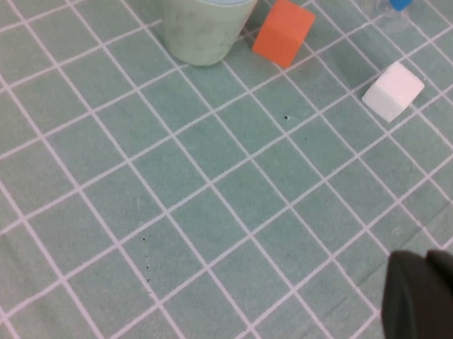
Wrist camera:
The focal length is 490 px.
In this image, is the orange block near x=285, y=28 narrower than 8cm?
Answer:
yes
camera to the pale green cup distance pls
Answer in a sentence.
Answer:
The camera sees the pale green cup at a depth of 36.1cm.
how wide would u say the white block near x=393, y=92 is
Answer in a sentence.
Answer:
A gripper closing on the white block near x=393, y=92 needs an opening of about 4.3cm.
